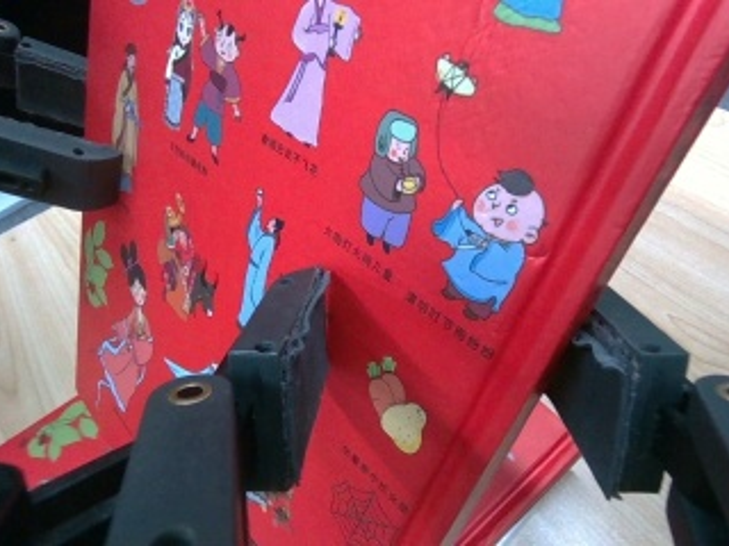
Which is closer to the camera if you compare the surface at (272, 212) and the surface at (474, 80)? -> surface at (474, 80)
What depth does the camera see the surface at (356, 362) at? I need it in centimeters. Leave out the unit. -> 9.3
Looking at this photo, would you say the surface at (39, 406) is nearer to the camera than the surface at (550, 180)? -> No
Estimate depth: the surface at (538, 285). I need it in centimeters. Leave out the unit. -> 6.9
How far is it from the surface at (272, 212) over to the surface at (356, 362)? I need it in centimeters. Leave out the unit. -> 3.5
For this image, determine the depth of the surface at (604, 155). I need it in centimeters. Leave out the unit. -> 6.1
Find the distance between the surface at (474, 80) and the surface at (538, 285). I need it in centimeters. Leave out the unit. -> 3.1
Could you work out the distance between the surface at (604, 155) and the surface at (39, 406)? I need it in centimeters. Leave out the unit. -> 30.4
